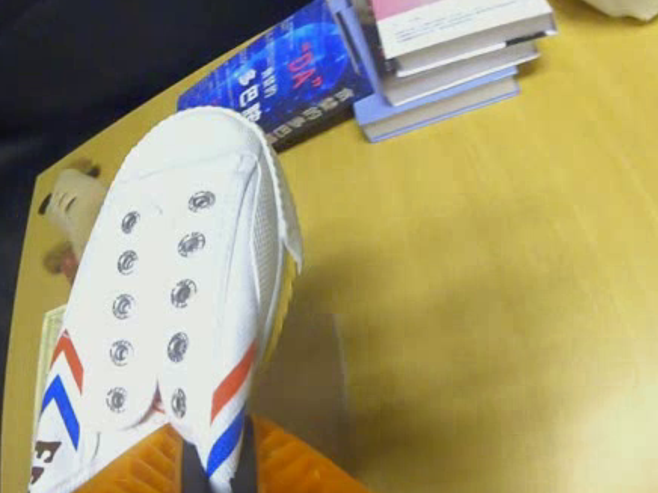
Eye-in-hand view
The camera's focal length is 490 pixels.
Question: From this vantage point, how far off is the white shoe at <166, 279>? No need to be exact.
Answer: about 15 cm

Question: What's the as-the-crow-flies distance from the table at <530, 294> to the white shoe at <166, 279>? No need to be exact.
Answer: about 31 cm

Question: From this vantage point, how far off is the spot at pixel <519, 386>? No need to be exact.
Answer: about 34 cm

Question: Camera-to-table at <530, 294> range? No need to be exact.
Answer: about 37 cm

